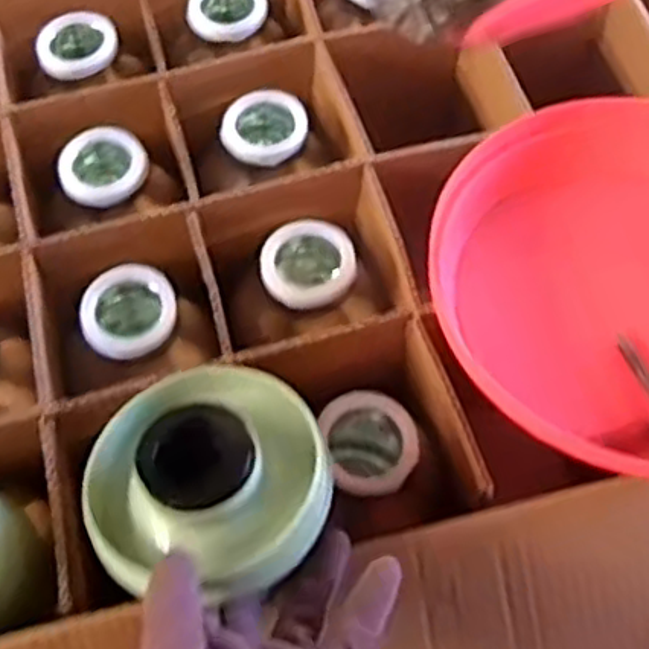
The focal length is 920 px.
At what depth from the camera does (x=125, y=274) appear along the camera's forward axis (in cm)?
55.6

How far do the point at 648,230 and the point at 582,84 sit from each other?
251 mm

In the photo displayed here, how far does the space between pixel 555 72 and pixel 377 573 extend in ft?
1.566

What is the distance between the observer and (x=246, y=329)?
1.989ft

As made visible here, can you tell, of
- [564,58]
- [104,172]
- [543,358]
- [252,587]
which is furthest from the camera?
[564,58]

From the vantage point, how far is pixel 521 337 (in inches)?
20.55

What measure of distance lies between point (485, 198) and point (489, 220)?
0.041ft

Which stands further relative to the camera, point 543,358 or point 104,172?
point 104,172

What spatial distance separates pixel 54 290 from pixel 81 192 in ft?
0.223

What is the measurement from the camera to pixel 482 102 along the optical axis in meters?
0.688

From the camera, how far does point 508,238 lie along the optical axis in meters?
0.540

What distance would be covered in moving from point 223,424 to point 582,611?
221mm

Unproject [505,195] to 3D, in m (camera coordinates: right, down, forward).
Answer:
(0.104, -0.075, 0.542)

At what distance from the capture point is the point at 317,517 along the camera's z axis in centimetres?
46.7

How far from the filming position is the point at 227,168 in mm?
645

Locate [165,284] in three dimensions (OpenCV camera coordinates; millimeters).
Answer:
(-99, -25, 564)

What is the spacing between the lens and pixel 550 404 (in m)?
0.505

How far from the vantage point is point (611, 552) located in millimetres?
515

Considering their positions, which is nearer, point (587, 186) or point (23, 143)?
point (587, 186)

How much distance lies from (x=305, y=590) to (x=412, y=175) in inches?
11.11

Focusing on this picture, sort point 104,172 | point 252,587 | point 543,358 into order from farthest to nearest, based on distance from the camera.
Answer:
1. point 104,172
2. point 543,358
3. point 252,587

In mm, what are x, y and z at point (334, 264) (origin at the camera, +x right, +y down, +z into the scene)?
(5, -38, 575)

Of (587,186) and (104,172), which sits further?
(104,172)
